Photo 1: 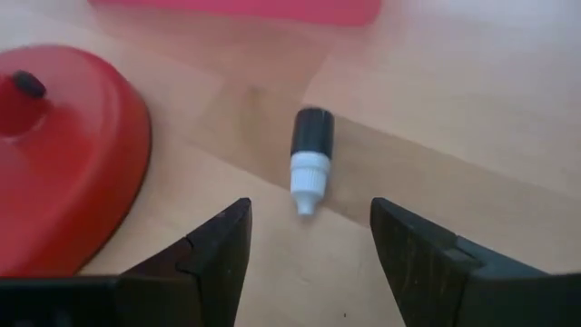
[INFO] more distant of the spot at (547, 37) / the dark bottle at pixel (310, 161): The spot at (547, 37).
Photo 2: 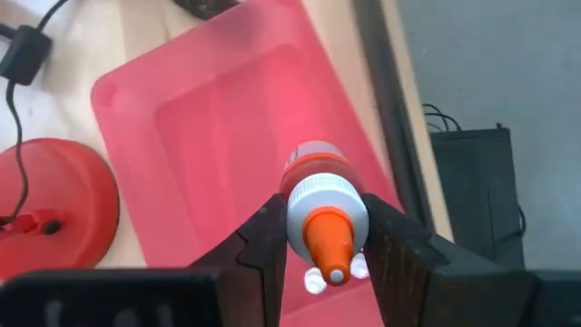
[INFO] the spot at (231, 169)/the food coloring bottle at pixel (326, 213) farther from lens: The spot at (231, 169).
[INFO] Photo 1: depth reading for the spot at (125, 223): 14.4cm.
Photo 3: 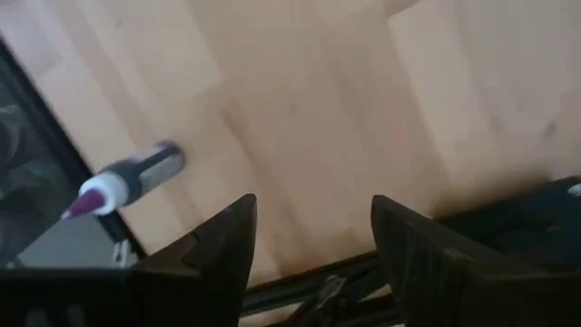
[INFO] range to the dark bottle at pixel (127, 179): 21.3cm.
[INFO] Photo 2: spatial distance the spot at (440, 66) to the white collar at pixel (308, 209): 121.2cm.
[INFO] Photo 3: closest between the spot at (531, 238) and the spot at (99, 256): The spot at (531, 238).
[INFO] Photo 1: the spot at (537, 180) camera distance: 12.1cm.
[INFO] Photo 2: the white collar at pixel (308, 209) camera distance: 9.0cm.
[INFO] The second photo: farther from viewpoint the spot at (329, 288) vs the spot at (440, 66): The spot at (440, 66).
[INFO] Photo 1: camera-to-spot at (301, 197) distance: 12.2cm.
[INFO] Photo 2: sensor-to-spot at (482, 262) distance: 6.2cm.
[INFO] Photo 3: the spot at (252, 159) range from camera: 27.6cm.
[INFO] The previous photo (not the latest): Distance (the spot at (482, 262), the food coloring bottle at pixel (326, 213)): 4.0cm.
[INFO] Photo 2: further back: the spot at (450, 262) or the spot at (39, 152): The spot at (39, 152).
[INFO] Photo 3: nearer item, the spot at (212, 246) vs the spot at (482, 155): The spot at (212, 246).
